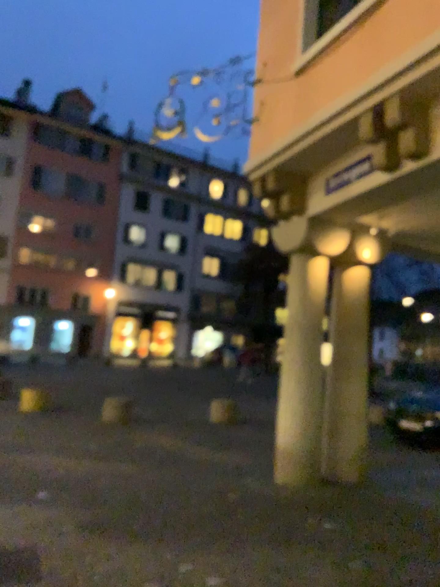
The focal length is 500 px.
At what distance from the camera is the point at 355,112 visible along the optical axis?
4207 mm

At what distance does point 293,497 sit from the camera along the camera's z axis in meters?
4.89

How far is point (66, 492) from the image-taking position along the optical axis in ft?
14.4

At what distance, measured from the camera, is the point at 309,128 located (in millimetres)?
4922

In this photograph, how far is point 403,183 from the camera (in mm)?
4402

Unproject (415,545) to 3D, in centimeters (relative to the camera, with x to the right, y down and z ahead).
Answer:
(151, 200, 387)

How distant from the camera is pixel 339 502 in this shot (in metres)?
4.93

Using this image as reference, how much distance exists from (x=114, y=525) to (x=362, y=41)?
443 cm

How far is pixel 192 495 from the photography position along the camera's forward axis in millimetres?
4543

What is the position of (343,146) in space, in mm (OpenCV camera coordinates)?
(1192, -1342, 4777)

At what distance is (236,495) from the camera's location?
4.69 m

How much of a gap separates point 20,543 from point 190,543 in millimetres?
1130

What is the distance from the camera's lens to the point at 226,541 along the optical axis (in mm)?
3537

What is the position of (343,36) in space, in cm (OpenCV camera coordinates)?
(115, -230, 459)
